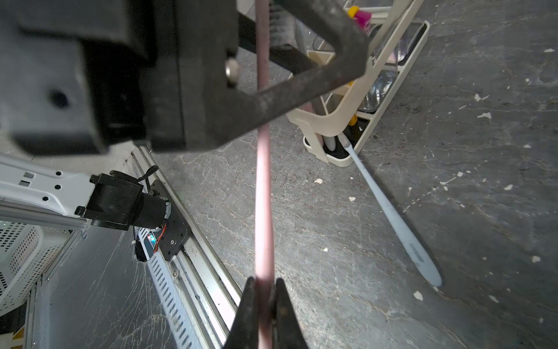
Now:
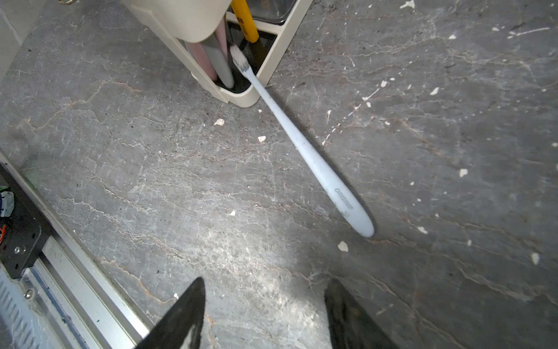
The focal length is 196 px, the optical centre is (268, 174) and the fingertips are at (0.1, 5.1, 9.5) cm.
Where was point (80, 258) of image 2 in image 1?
[208, 257]
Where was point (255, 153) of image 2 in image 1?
[346, 208]
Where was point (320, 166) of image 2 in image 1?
[401, 229]
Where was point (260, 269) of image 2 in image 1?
[346, 297]
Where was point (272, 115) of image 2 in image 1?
[362, 183]
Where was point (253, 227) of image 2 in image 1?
[341, 264]
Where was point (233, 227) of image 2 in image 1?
[325, 260]
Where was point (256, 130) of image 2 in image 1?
[348, 192]
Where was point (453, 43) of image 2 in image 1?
[528, 151]
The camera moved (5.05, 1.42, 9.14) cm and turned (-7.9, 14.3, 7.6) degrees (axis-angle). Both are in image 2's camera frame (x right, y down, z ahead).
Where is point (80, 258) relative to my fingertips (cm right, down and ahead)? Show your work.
Same point in image 1: (208, 257)
Lens distortion: small
Corrected for the turn = (208, 257) rotated by (7.9, -14.3, -7.6) degrees = (165, 244)
Shift in x = 165 − 80 = 85 px
Pixels from centre = 165 − 268 = -103 px
Depth = (focal length × move right − pixels from centre × move ahead) ÷ shift = (196 × 5.05 − (-103) × 9.14) ÷ 85 = (989.8 − (-941.42)) ÷ 85 = 1931.22 ÷ 85 = 22.7 cm
Right of the camera ≈ -21.9 cm
Down from the camera ≈ 9.1 cm
From the fingertips = (right, down, depth) − fingertips = (-21.9, 9.1, 22.7) − (0.1, 5.1, 9.5) = (-22.0, 4.0, 13.2) cm
If I closed now, would that point be between the fingertips? no
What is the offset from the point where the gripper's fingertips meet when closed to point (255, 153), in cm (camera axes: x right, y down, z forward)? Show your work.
Same point in image 1: (346, 208)
Lens distortion: small
Corrected for the turn = (346, 208) rotated by (7.9, -14.3, -7.6) degrees = (295, 173)
Shift in x = 295 − 255 = 40 px
Pixels from centre = 295 − 268 = 27 px
Depth = (focal length × move right − pixels from centre × move ahead) ÷ shift = (196 × 5.05 − 27 × 9.14) ÷ 40 = (989.8 − 246.78) ÷ 40 = 743.02 ÷ 40 = 18.6 cm
Right of the camera = (x − centre x) × depth ÷ focal length = (255 − 268) × 18.6 ÷ 196 = -1.2 cm
Down from the camera = (y − centre y) × depth ÷ focal length = (153 − 174) × 18.6 ÷ 196 = -2.0 cm
From the fingertips = (right, down, depth) − fingertips = (-1.2, -2.0, 18.6) − (0.1, 5.1, 9.5) = (-1.3, -7.1, 9.1) cm
If I closed now, would that point be between the fingertips? no
